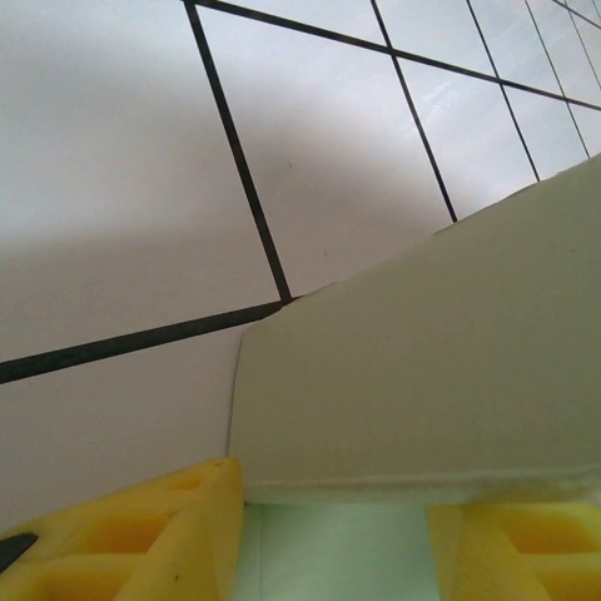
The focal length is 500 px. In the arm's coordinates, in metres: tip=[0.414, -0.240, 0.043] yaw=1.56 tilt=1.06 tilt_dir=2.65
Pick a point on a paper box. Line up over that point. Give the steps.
Paper box: pixel (491, 352)
Where the gripper would land: (334, 483)
Gap right in the image ≈ -0.006 m, ignoring height (the point only appears right of the landing spot because of the viewpoint)
Gap up in the image ≈ 0.014 m
Image right, in the arm's axes = (cos(yaw), sin(yaw)) = (cos(1.56), sin(1.56)) = (0.011, 1.000)
Image up, in the arm's axes = (-sin(yaw), cos(yaw)) = (-1.000, 0.011)
Move = gap right × image right + gap up × image up = -0.006 × (0.011, 1.000) + 0.014 × (-1.000, 0.011) = (-0.014, -0.006) m
Target = tip + move = (0.414, -0.240) + (-0.014, -0.006) = (0.400, -0.246) m
Length of the move = √((-0.014)² + (-0.006)²) = 0.015 m
Lined up to begin with (within 0.02 m)? 0.015 < 0.02, so yes
